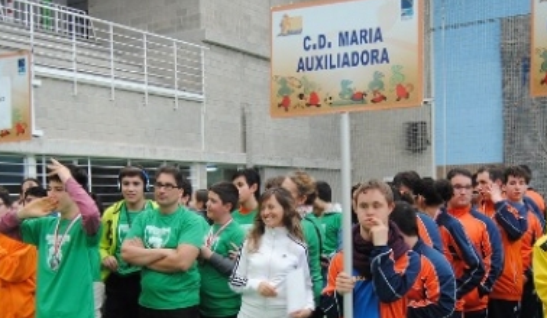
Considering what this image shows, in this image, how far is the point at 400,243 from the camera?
3.01 metres

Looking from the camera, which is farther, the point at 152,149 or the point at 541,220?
the point at 152,149

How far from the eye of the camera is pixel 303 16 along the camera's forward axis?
9.75 feet

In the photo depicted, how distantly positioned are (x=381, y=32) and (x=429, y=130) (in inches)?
581

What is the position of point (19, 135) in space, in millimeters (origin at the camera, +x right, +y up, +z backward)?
(-1563, 145, -4099)

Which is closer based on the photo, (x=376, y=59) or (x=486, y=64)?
(x=376, y=59)

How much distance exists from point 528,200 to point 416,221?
8.83ft

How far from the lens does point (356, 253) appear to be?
3016 mm

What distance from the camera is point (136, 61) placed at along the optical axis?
14644 mm

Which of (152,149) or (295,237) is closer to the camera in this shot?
(295,237)

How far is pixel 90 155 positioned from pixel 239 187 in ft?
24.0

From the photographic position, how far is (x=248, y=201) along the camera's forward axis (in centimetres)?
501

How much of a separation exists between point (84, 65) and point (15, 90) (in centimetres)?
907

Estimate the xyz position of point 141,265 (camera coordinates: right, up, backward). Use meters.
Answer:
(-0.84, -0.67, -4.15)

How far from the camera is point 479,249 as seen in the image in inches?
172

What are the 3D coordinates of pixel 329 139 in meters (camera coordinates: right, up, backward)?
(1.56, 0.54, -18.70)

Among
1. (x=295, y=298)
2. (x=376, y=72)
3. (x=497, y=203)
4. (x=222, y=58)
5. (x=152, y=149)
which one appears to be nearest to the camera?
(x=376, y=72)

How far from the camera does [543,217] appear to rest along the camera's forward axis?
568 cm

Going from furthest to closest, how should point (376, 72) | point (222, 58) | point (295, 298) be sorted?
point (222, 58), point (295, 298), point (376, 72)

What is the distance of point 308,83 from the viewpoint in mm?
2970

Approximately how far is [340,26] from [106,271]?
8.90 feet

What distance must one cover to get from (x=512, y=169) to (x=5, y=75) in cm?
378

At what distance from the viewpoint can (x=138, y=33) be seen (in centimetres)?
1542
